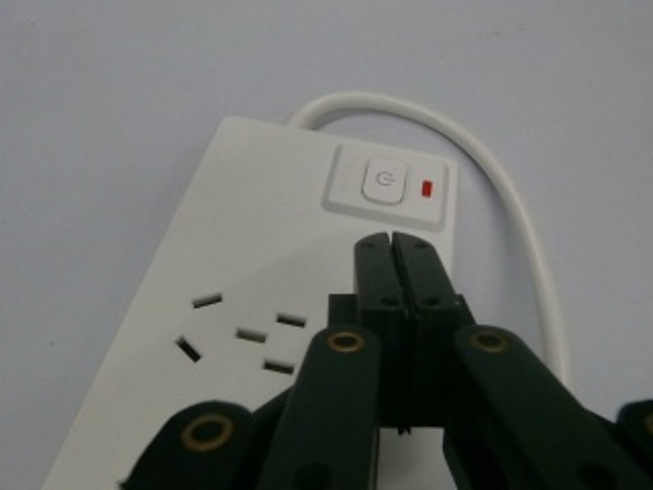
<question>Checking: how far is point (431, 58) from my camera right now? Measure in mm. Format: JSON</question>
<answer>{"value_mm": 217}</answer>
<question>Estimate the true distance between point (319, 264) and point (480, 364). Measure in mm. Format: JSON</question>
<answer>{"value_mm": 69}</answer>
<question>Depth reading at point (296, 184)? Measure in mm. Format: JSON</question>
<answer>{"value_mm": 143}</answer>
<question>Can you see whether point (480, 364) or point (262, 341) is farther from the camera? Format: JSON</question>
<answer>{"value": "point (262, 341)"}</answer>
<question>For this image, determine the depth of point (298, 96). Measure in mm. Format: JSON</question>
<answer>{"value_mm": 199}</answer>
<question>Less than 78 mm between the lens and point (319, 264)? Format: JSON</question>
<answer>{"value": false}</answer>
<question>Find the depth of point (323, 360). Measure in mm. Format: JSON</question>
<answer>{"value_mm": 68}</answer>
